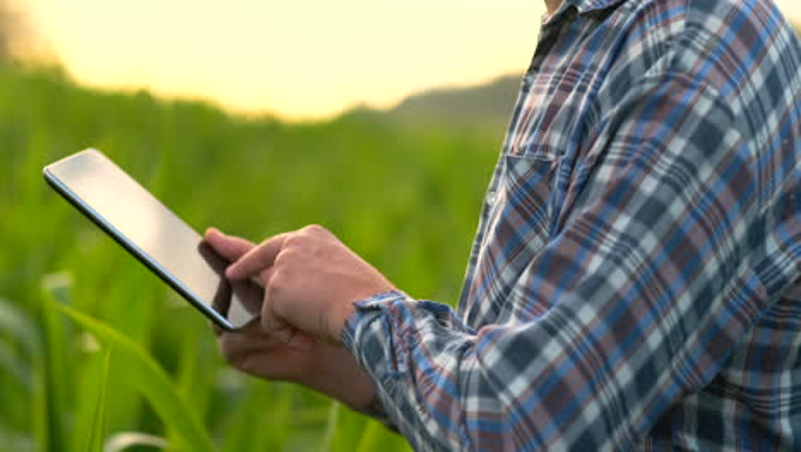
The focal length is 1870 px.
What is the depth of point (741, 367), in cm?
147.5
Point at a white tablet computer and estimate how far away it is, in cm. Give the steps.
Pixel: (149, 233)
Opposite edges: (62, 160), (249, 321)
Size in the image = √((249 - 62)² + (321 - 160)²) = 247 px
Physical size ≈ 23.1 cm
Depth = focal length · physical size / size in the image = 1870 · 23.1 / 247 = 174.9 cm
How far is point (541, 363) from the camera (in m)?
1.379
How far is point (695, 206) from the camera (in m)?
1.387
